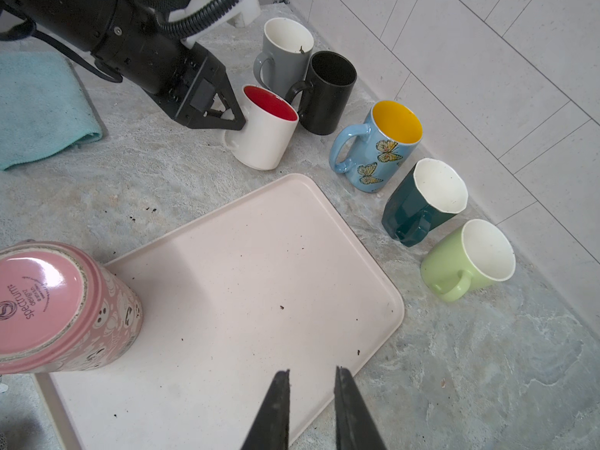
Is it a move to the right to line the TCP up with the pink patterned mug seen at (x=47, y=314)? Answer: no
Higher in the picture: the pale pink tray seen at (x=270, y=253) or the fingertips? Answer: the pale pink tray seen at (x=270, y=253)
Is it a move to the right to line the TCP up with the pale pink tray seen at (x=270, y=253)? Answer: no
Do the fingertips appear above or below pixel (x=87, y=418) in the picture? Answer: above
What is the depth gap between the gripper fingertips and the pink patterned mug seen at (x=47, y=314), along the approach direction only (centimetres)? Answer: 7.8 cm
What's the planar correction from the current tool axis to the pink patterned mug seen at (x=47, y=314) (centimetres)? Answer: left 18.2 cm, down 3.7 cm
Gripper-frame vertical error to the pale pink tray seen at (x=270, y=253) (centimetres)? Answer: down 9.5 cm
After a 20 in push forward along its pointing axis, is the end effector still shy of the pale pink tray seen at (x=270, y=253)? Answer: no
